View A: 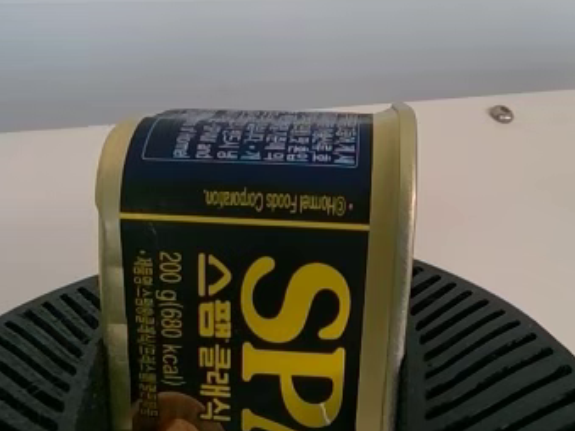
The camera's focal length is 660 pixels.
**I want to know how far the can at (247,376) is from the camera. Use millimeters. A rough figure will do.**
102 mm

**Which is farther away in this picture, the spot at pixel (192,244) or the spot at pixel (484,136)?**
the spot at pixel (484,136)

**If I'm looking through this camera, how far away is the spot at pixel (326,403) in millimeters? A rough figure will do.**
101 mm

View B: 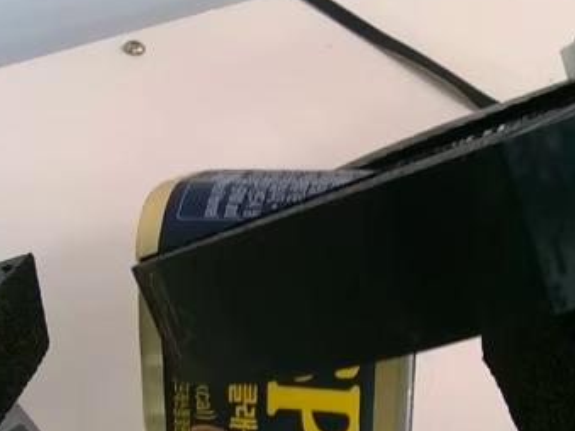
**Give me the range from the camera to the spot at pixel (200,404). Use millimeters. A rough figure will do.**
118 mm

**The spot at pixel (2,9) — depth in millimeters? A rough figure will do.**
435 mm

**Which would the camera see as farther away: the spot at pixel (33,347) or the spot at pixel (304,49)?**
the spot at pixel (304,49)

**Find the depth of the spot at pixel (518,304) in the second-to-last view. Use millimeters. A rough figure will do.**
284 mm

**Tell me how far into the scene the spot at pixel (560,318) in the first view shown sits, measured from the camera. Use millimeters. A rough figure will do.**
283 mm

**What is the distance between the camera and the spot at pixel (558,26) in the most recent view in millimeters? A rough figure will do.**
588 mm

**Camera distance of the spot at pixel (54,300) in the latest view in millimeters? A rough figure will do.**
291 mm

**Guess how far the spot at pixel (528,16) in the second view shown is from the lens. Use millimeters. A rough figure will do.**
589 mm

